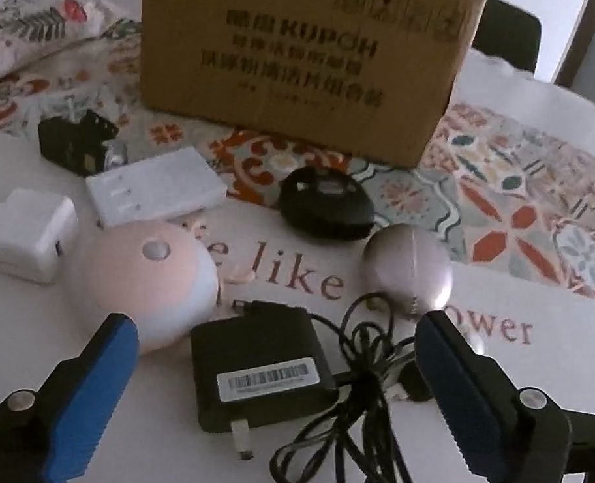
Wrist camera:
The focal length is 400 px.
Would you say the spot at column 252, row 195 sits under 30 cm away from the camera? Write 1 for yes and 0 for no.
1
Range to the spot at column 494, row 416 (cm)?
About 7.0 cm.
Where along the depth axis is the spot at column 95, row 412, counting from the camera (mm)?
80 mm or so.
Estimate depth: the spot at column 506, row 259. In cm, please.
About 26.5 cm.
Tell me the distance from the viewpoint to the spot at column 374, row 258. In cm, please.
That's 21.2 cm.
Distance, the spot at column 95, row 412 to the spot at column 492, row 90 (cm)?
Straight line: 60.9 cm.
